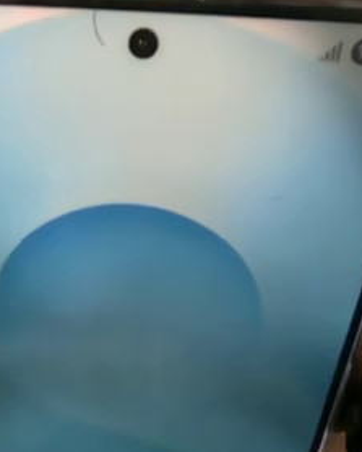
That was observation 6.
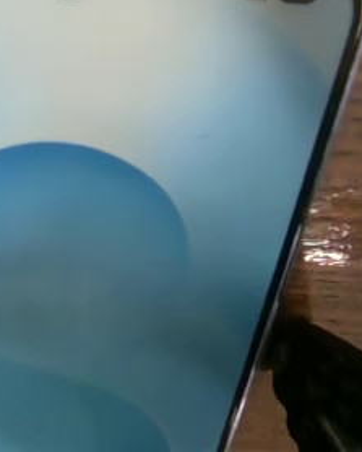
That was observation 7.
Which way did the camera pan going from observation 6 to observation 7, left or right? right
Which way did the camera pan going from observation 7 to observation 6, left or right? left
